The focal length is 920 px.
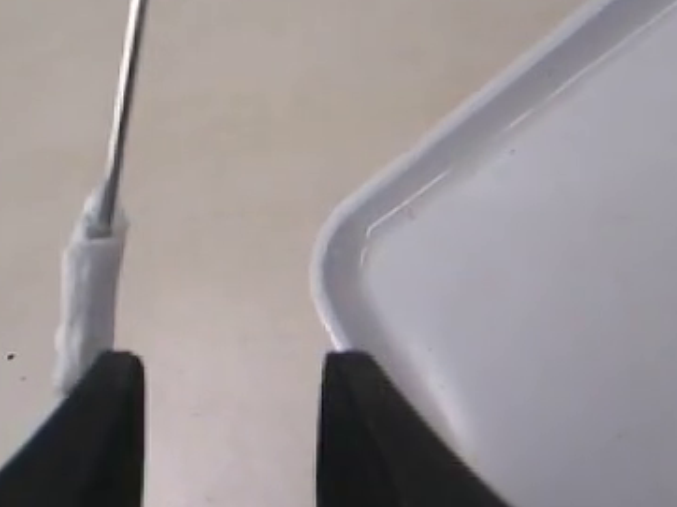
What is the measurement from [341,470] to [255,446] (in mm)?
258

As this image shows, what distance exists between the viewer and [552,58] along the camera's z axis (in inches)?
12.65

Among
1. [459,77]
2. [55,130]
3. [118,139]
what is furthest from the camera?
[55,130]

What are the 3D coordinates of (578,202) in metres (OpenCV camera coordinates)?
(0.077, -0.017, 0.310)

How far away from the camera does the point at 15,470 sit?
0.085m

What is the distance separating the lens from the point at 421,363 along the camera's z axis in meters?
0.326

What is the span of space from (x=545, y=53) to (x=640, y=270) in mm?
81

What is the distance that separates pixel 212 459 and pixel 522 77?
0.185m

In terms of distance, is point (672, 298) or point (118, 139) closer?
point (672, 298)

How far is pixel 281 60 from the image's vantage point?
40.8 centimetres

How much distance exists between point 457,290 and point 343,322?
0.043 metres

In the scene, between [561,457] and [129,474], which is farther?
[561,457]

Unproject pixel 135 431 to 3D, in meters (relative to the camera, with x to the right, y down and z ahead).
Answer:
(-0.023, 0.020, 0.105)

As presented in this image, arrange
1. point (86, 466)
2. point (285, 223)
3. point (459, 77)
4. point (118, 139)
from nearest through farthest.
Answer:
point (86, 466) → point (459, 77) → point (285, 223) → point (118, 139)

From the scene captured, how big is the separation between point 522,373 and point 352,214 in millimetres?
86

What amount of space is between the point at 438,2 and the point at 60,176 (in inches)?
8.78

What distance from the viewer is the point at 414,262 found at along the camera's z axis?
0.338m

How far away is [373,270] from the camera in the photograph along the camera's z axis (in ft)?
1.136

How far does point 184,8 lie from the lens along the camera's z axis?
0.457 meters

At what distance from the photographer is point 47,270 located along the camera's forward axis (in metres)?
0.457

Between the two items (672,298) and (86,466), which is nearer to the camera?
(86,466)

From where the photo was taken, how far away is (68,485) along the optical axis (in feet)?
0.271

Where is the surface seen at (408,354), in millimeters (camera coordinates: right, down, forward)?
(24, 35, 329)
